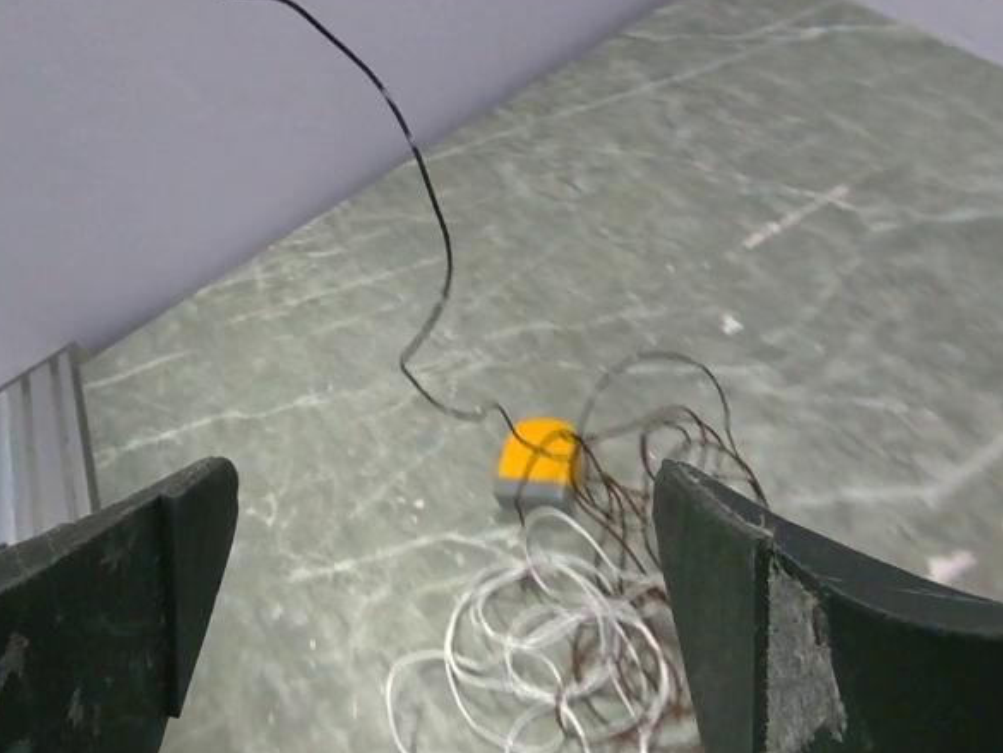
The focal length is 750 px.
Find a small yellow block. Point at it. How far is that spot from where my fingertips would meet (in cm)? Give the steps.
Where the fingertips would meet: pixel (442, 479), depth ≈ 14.9 cm
Small yellow block: pixel (535, 470), depth ≈ 42.1 cm
Forward = object depth - fingertip depth = 42.1 - 14.9 = 27.2 cm
Right of the fingertips ≈ 4.2 cm
Down from the fingertips ≈ 2.9 cm
Distance = √(forward² + right² + down²) = √(27.2² + 4.2² + 2.9²) = 27.7 cm
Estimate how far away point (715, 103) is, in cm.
57.5
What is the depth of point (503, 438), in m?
0.467
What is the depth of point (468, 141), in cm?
64.7
